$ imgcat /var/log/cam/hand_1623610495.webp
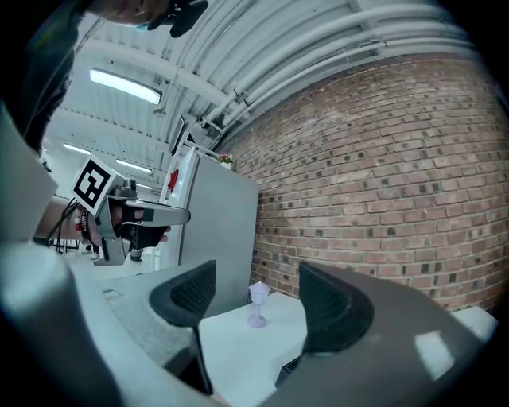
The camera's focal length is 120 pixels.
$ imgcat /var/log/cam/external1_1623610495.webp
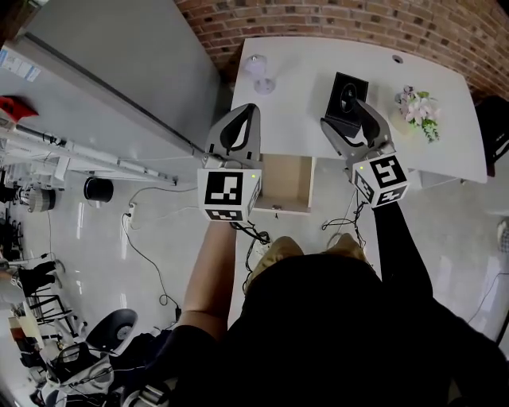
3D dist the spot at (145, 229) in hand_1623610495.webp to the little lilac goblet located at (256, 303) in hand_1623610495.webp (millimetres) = 448
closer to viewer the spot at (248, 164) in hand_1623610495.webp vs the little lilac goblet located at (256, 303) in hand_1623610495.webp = little lilac goblet located at (256, 303) in hand_1623610495.webp
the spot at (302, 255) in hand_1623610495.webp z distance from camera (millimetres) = 647
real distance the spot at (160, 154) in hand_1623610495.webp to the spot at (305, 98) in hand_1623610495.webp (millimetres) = 3713
